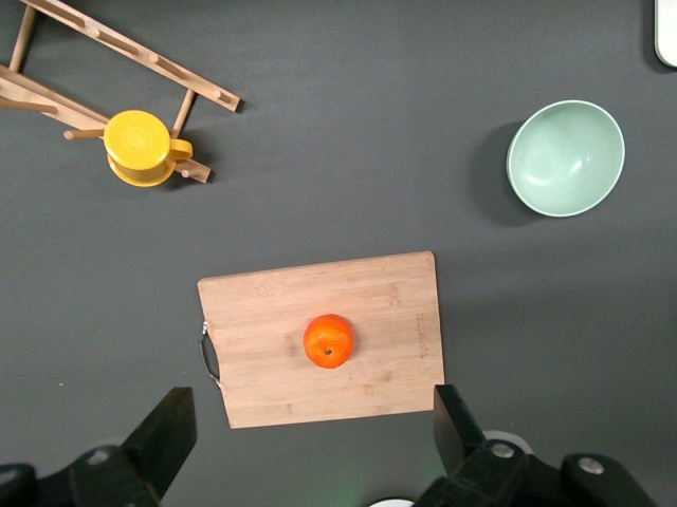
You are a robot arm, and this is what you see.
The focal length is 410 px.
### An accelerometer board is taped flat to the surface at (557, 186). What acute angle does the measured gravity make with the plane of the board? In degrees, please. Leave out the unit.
63

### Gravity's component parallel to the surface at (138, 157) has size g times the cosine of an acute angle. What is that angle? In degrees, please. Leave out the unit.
61

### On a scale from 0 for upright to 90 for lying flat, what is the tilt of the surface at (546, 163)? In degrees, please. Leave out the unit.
88

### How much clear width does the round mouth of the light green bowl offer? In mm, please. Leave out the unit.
124

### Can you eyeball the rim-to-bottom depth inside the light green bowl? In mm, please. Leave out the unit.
37

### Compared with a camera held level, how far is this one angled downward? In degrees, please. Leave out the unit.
78

